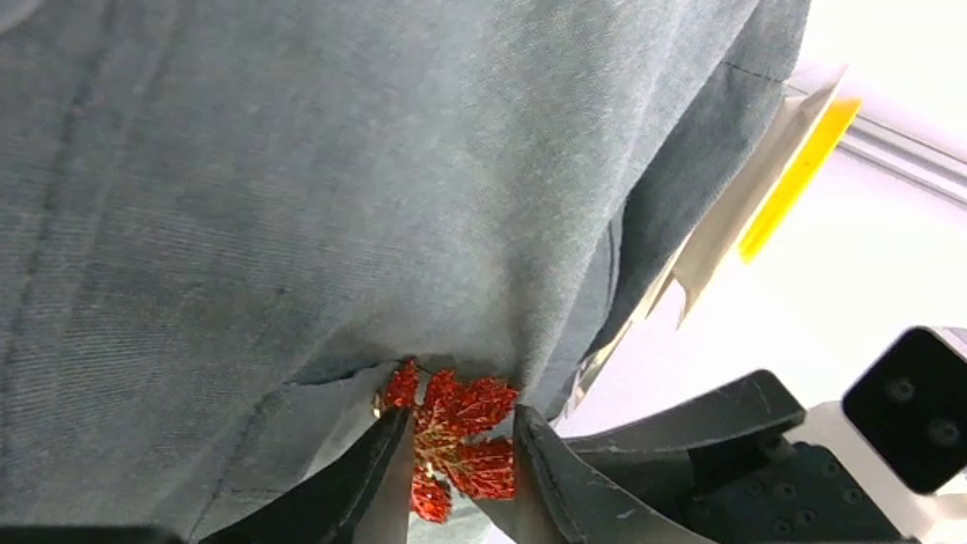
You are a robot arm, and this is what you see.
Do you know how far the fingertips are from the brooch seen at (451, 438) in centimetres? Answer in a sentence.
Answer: The Euclidean distance from the gripper fingertips to the brooch seen at (451, 438) is 0.7 centimeters.
